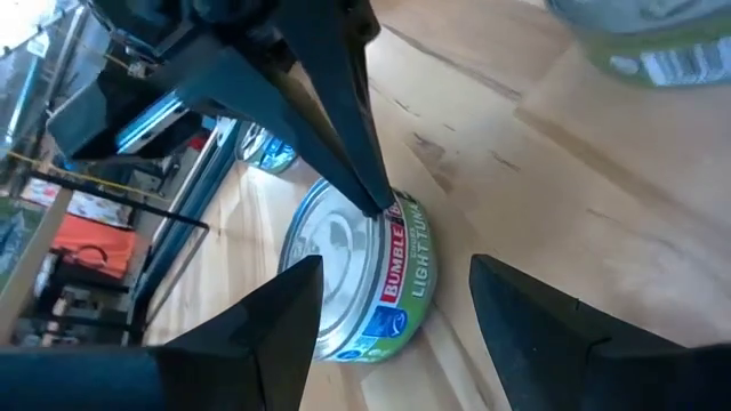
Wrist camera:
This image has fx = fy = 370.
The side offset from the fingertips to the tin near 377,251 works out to 0.007 meters left.
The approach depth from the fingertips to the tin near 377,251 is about 0.027 meters.
